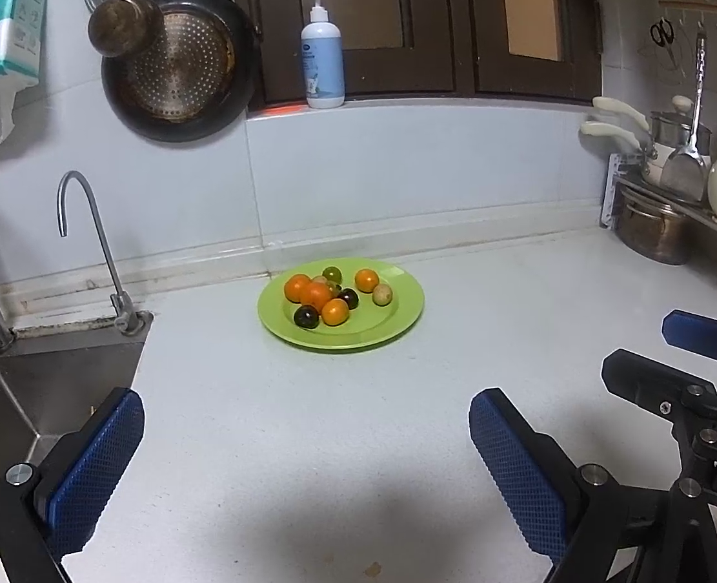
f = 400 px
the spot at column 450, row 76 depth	0.610 m
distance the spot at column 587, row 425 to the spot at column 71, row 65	0.781 m
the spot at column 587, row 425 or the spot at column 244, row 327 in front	the spot at column 587, row 425
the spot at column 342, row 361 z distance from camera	0.437 m
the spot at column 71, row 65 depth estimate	0.386 m
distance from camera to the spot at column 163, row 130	0.458 m
